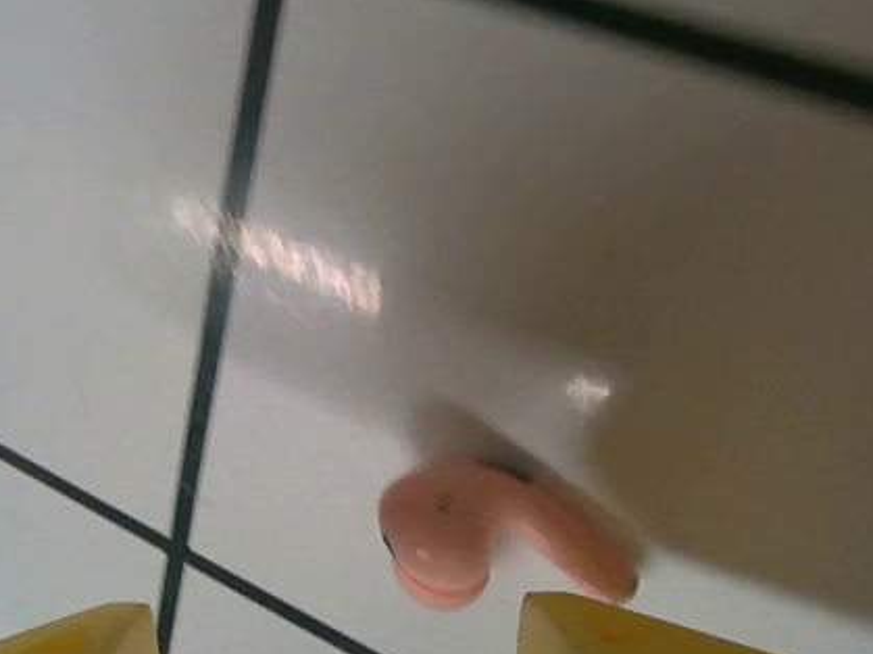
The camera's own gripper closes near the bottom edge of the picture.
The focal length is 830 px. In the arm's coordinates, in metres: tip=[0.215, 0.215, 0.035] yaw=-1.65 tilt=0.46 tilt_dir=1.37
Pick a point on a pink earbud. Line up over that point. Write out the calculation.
Pink earbud: at (444, 511)
Where the gripper would land: (393, 550)
Error right in the picture ≈ 0.006 m
Error up in the picture ≈ 0.005 m
Picture right, in the arm's axes = (cos(yaw), sin(yaw)) = (cos(-1.65), sin(-1.65)) = (-0.079, -0.997)
Picture up, in the arm's axes = (-sin(yaw), cos(yaw)) = (0.997, -0.079)
Move = error right * picture right + error up * picture up = 0.006 * (-0.079, -0.997) + 0.005 * (0.997, -0.079) = (0.005, -0.006) m
New position = tip + move = (0.215, 0.215) + (0.005, -0.006) = (0.220, 0.209) m
Distance to move = sqrt(0.005^2 + (-0.006)^2) = 0.008 m
Lined up before moving (within 0.02 m)? 0.008 < 0.02, so yes
